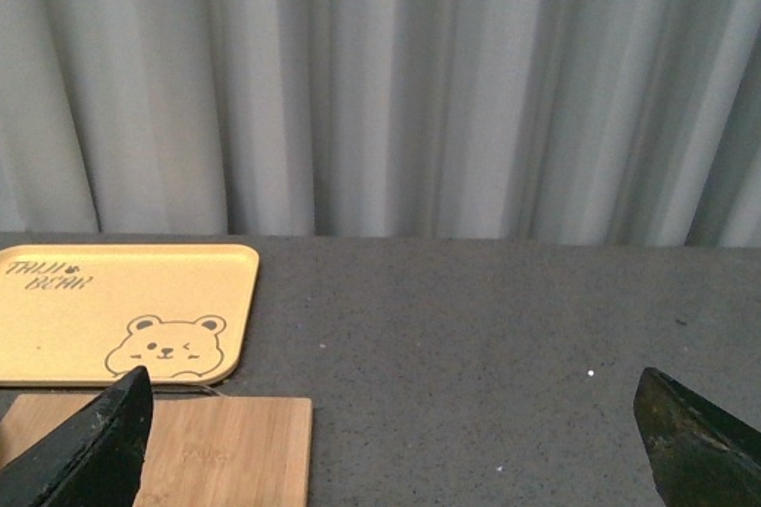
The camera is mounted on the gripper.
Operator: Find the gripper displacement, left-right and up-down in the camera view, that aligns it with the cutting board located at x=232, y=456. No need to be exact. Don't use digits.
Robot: eight centimetres left; twenty-seven centimetres down
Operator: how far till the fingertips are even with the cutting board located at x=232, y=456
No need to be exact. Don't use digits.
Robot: twenty-one centimetres
